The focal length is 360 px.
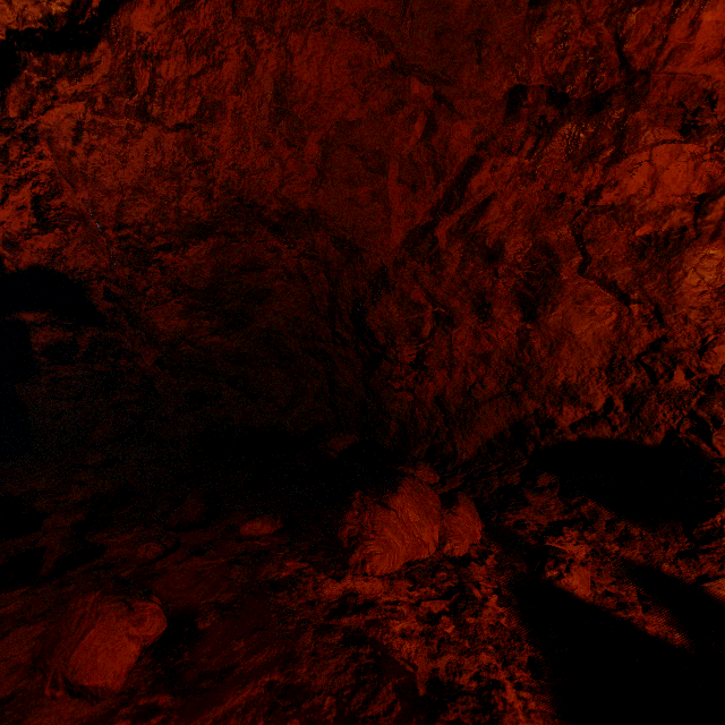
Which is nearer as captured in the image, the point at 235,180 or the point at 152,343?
the point at 235,180

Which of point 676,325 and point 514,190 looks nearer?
point 676,325

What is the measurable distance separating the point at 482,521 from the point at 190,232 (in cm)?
212

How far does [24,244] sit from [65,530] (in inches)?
75.9

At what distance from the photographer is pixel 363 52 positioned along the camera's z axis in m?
1.77

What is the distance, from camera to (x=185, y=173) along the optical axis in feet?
6.48

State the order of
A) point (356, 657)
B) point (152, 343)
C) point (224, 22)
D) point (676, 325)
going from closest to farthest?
point (356, 657) → point (676, 325) → point (224, 22) → point (152, 343)

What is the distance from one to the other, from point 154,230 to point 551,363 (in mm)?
2311

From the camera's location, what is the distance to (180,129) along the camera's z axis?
190 cm

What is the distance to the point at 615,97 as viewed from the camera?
1.51 metres

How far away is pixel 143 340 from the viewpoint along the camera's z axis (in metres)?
2.51

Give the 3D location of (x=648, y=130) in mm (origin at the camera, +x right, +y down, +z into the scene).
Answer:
(1169, -947, 1481)

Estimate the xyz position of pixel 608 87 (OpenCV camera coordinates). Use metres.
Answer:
(1.03, -1.15, 1.51)

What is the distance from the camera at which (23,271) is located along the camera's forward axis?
2385 mm

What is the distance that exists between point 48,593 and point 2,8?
2.65m

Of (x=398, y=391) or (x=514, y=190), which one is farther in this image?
(x=398, y=391)

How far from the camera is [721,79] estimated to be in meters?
1.38

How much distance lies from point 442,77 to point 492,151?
406mm

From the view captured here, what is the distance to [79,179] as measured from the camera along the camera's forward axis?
2082 mm

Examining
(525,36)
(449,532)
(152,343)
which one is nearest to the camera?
(449,532)

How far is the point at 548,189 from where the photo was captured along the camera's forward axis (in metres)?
1.67

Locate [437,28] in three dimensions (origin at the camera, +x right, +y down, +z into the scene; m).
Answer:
(0.34, -1.50, 1.63)

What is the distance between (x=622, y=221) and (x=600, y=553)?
1.33 m
